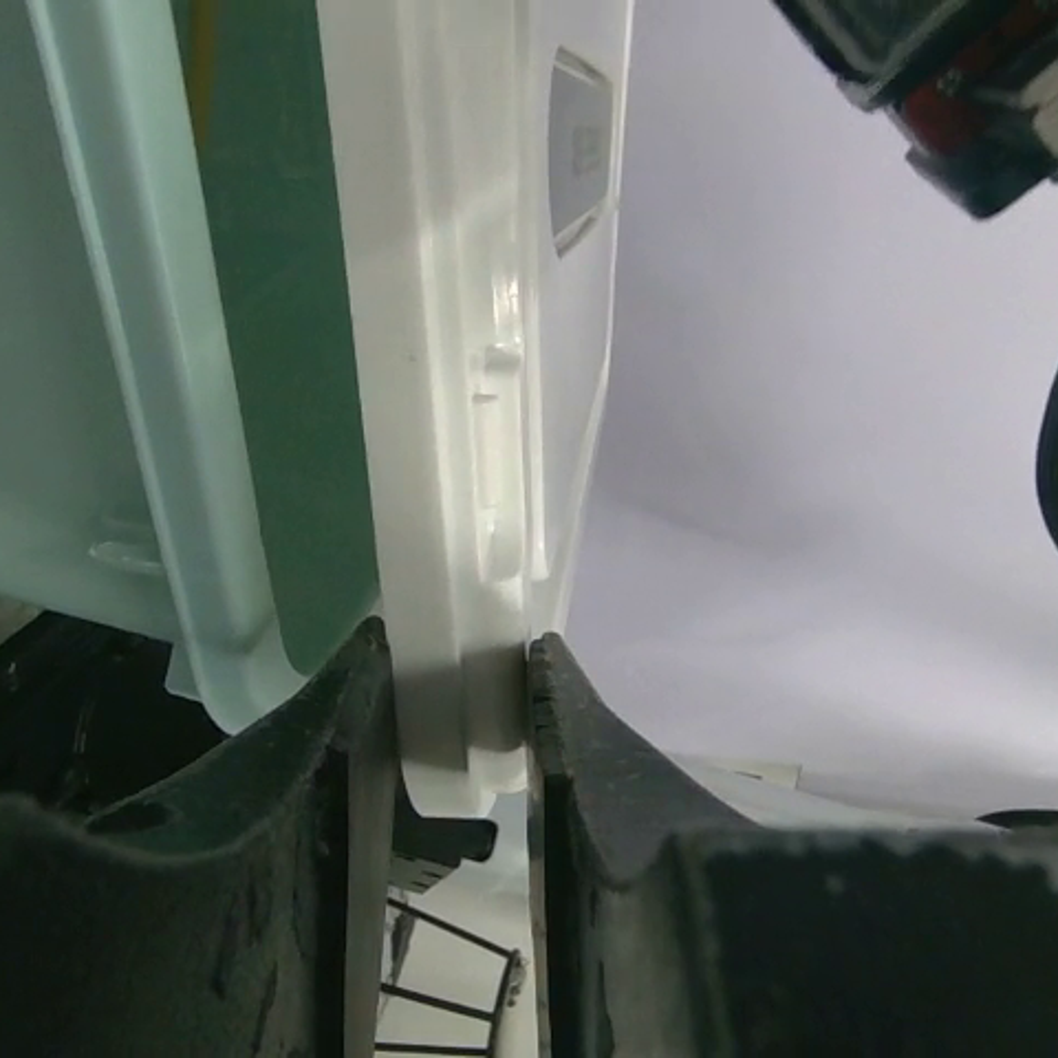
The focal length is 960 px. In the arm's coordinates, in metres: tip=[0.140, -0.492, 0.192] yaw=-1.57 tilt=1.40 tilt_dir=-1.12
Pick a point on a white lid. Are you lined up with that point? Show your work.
White lid: pixel (472, 87)
Going straight down, the gripper lands at: (213, 616)
Offset right in the image ≈ -0.013 m (measured parallel to the ground, though from here the point appears right of the landing spot)
Offset up in the image ≈ 0.079 m
Image right, in the arm's axes = (cos(yaw), sin(yaw)) = (cos(-1.57), sin(-1.57)) = (0.001, -1.000)
Image up, in the arm's axes = (-sin(yaw), cos(yaw)) = (1.000, 0.001)
Move = offset right × image right + offset up × image up = -0.013 × (0.001, -1.000) + 0.079 × (1.000, 0.001) = (0.079, 0.013) m
Target = tip + move = (0.140, -0.492) + (0.079, 0.013) = (0.219, -0.479) m
Distance to move = √(0.079² + 0.013²) = 0.080 m
Lined up (within 0.02 m)? 0.080 ≥ 0.02, so no
